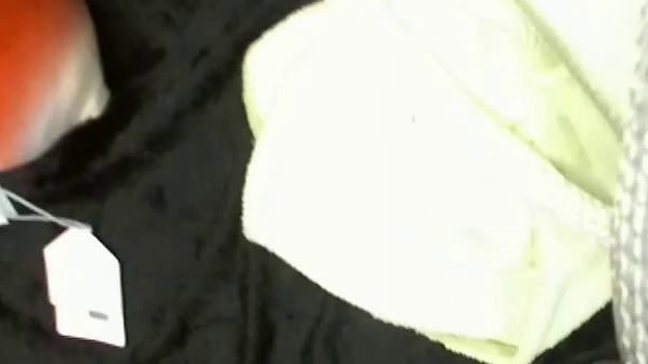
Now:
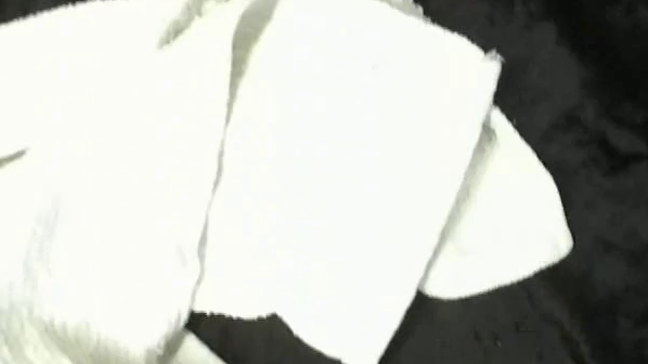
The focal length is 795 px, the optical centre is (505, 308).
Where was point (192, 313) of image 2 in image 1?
out of view
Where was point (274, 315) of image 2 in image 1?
out of view
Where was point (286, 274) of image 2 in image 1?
out of view
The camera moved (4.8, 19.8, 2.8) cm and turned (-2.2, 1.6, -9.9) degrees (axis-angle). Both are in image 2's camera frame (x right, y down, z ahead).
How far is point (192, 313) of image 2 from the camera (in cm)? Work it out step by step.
Same point in image 1: out of view, so can't triangulate
Estimated depth ≈ 36.3 cm
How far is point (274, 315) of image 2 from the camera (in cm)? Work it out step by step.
Same point in image 1: out of view, so can't triangulate
Estimated depth ≈ 35.4 cm
